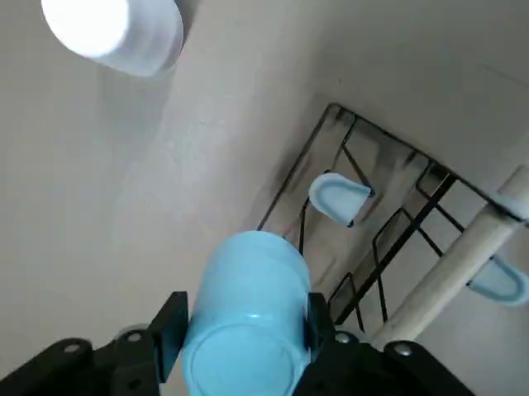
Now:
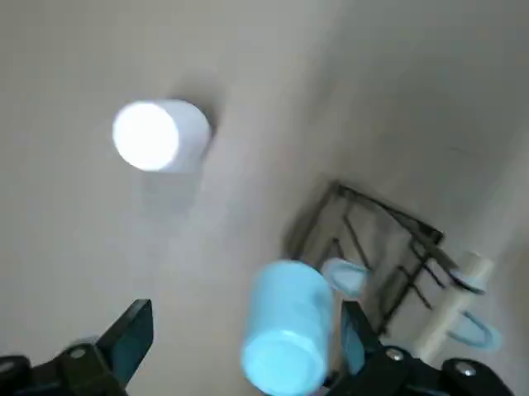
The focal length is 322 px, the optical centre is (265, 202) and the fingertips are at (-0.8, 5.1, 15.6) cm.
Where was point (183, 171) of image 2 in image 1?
[145, 76]
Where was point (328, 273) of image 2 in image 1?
[318, 188]
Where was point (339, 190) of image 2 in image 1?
[337, 113]
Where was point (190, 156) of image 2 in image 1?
[151, 51]
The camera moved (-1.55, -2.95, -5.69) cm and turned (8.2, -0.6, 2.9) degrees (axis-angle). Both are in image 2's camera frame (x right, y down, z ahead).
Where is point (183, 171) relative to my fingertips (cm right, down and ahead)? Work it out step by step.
Match in image 1: (145, 76)
Lens distortion: small
Corrected for the turn = (145, 76) rotated by (-8.2, 0.6, -2.9) degrees = (149, 133)
Parallax in y = 133 - 171 = -38 px
Pixels from centre = 133 - 202 = -69 px
Depth = (focal length * move down - pixels from centre * move ahead) / parallax = (322 * (-2.95) - (-69) * (-5.69)) / (-38) = (-949.9 - 392.61) / (-38) = -1342.51 / (-38) = 35.3 cm
Right of the camera: about -9.1 cm
Down from the camera: about -3.5 cm
Offset = (right, down, depth) - fingertips = (-9.1, -3.5, 35.3) - (-0.8, 5.1, 15.6) = (-8.3, -8.6, 19.7) cm
Would the fingertips close on that exact spot? no
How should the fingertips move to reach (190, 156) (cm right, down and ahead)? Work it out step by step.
Match in image 1: (151, 51)
Lens distortion: small
Corrected for the turn = (151, 51) rotated by (-8.2, 0.6, -2.9) degrees = (155, 110)
Parallax in y = 110 - 156 = -46 px
Pixels from centre = 110 - 202 = -92 px
Depth = (focal length * move down - pixels from centre * move ahead) / parallax = (322 * (-2.95) - (-92) * (-5.69)) / (-46) = (-949.9 - 523.48) / (-46) = -1473.38 / (-46) = 32.0 cm
Right of the camera = (x - centre x) * depth / focal length = (190 - 265) * 32.0 / 322 = -7.5 cm
Down from the camera = (y - centre y) * depth / focal length = (156 - 202) * 32.0 / 322 = -4.6 cm
Offset = (right, down, depth) - fingertips = (-7.5, -4.6, 32.0) - (-0.8, 5.1, 15.6) = (-6.7, -9.7, 16.4) cm
Would the fingertips close on that exact spot? no
